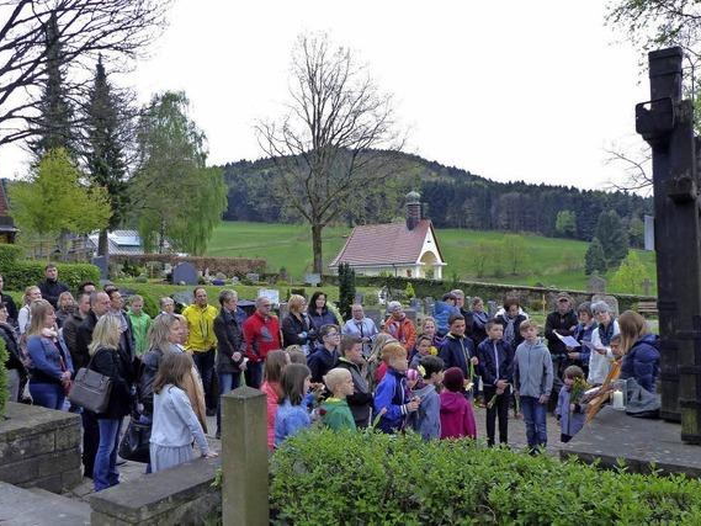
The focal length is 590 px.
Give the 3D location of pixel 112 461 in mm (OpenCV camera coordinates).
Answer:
(-2199, 1834, 5472)

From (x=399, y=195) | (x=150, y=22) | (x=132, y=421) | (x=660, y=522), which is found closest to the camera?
(x=660, y=522)

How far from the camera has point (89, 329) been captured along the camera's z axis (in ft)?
22.7

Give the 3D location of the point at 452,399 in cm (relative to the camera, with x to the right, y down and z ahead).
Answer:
(106, 141, 614)

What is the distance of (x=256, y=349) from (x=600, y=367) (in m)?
4.74

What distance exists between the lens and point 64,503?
456 cm

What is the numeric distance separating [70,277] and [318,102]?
72.6 ft

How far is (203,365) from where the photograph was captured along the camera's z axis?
9327 millimetres

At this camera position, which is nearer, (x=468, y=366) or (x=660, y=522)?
(x=660, y=522)

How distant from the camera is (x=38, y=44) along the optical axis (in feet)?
58.3

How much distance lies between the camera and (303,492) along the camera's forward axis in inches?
126

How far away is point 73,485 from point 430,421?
11.4ft

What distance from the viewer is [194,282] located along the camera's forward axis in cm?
2879

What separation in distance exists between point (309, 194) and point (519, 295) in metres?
14.9

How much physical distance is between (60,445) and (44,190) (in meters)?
29.2

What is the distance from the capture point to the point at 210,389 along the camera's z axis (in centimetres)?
936

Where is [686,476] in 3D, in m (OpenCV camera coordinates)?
(1.82, 1.15, 3.22)

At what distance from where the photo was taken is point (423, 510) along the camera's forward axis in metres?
2.84

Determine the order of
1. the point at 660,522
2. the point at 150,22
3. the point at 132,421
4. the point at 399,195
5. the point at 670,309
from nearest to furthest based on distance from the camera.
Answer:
the point at 660,522 < the point at 670,309 < the point at 132,421 < the point at 150,22 < the point at 399,195

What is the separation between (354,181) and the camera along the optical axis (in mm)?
38096

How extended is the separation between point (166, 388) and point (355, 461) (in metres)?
2.09

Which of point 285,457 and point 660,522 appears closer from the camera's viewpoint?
point 660,522

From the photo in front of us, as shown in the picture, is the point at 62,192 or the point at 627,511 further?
the point at 62,192
